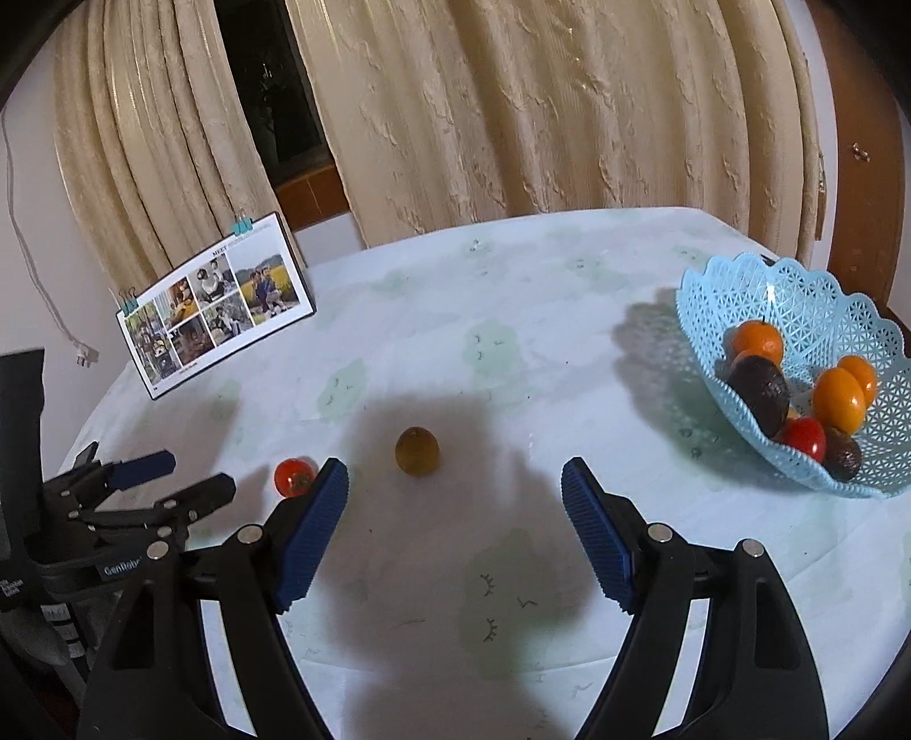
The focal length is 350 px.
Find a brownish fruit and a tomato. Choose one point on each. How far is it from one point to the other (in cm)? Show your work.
Brownish fruit: pixel (417, 451), depth ~ 18.5 cm
Tomato: pixel (295, 477), depth ~ 19.2 cm
Difference across the image ~ 8.0 cm
Depth difference = 19.2 - 18.5 = 0.7 cm
Total distance = sqrt(difference across the image**2 + depth difference**2) = sqrt(8.0**2 + 0.7**2) = 8.0 cm
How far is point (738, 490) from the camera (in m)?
0.127
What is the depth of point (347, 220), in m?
0.721
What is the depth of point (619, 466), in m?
0.164
